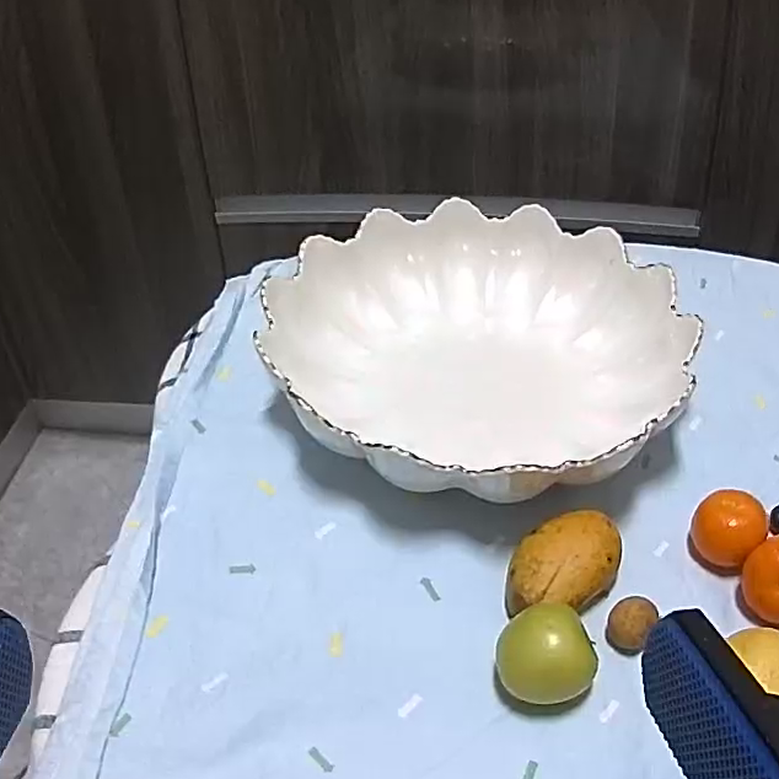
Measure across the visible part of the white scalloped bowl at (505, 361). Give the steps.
Actual size ≈ 27.3 cm
Opposite edges: (265, 320), (692, 376)
Size in the image = √((692 - 265)² + (376 - 320)²) = 431 px
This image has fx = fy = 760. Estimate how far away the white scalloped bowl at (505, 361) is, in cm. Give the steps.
Distance from the camera = focal length · actual size / size in the image = 760 · 27.3 / 431 = 48.1 cm
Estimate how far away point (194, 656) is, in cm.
36.6
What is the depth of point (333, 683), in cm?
35.1
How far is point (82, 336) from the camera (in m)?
1.076
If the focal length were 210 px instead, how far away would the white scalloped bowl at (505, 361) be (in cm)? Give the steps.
Distance from the camera = focal length · actual size / size in the image = 210 · 27.3 / 431 = 13.3 cm
